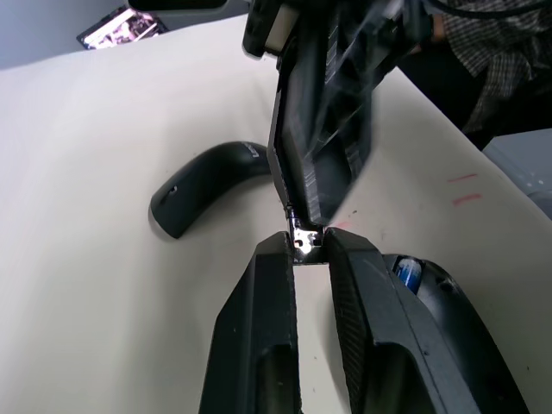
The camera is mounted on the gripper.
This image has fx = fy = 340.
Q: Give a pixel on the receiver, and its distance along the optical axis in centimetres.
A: (x=303, y=240), 10 cm
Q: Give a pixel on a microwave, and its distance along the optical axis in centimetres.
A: Microwave not found
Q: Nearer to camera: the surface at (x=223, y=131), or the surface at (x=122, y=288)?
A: The surface at (x=122, y=288)
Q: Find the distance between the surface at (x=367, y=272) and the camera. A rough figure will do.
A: 7 cm
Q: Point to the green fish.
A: Not in this picture
